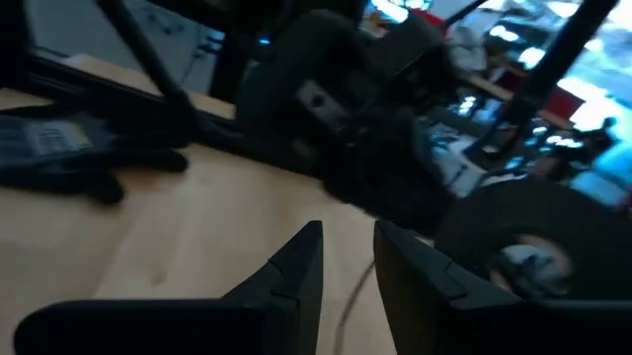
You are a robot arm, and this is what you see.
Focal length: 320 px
The distance between the lens and the surface at (180,109) is 43.0 cm.
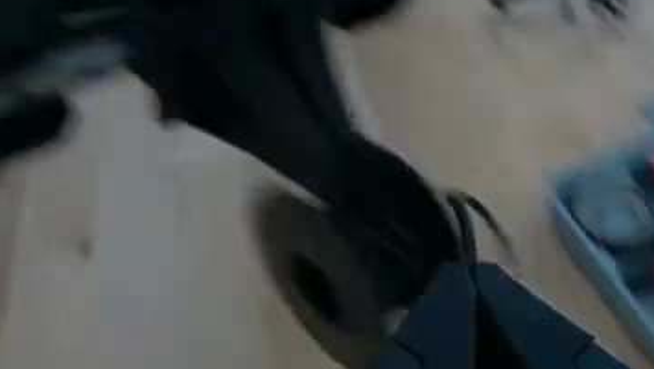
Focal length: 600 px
The distance between the lens and the surface at (367,178) is 18.9 cm.
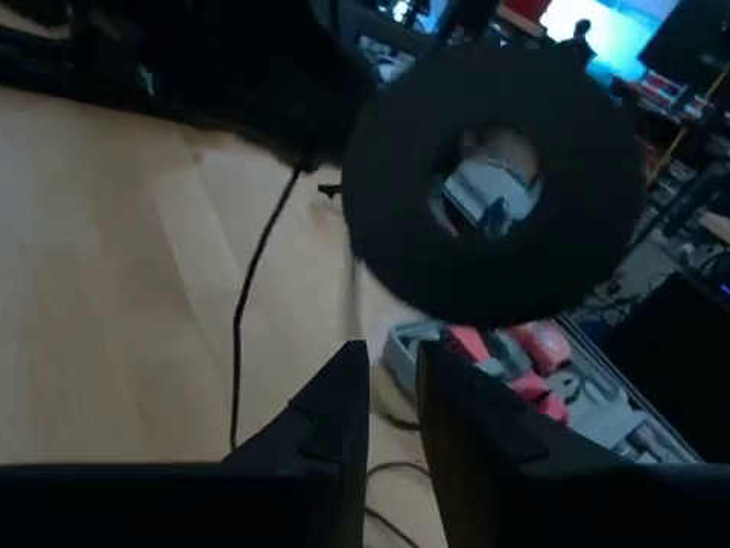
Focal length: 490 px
The distance between the lens and the surface at (533,119) is 10.2 cm.
